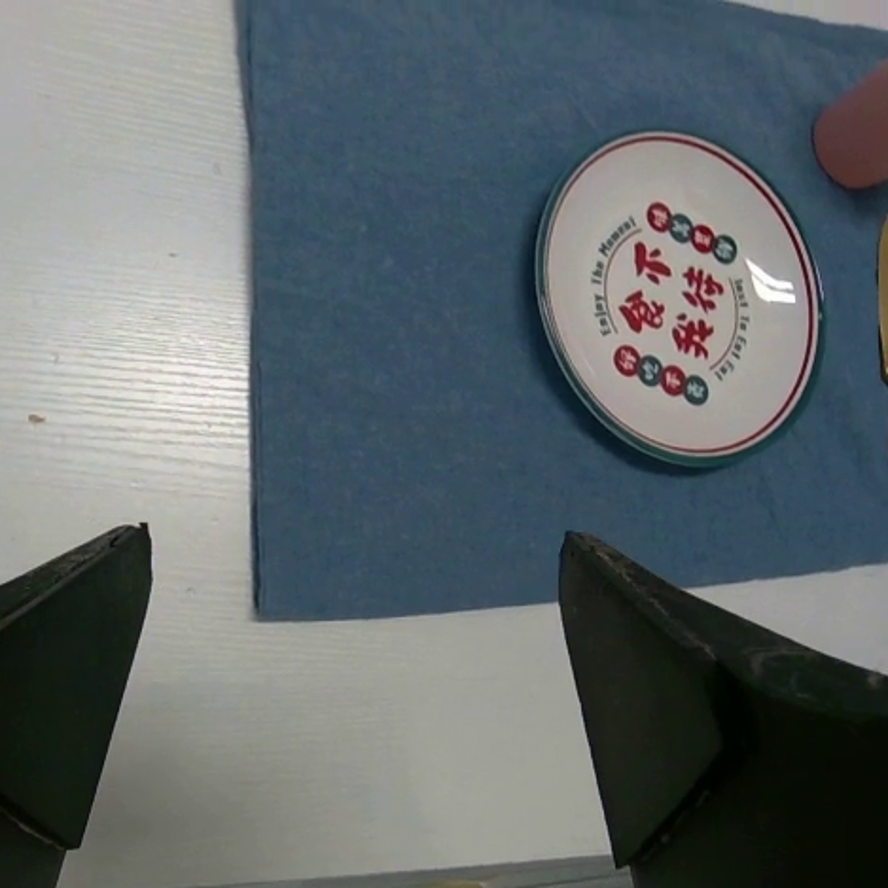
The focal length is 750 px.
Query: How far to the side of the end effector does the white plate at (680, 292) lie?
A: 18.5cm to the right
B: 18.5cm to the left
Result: A
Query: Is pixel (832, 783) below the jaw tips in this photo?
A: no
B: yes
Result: B
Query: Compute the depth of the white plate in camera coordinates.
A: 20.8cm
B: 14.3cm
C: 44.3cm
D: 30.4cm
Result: C
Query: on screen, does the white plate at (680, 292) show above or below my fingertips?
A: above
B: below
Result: A
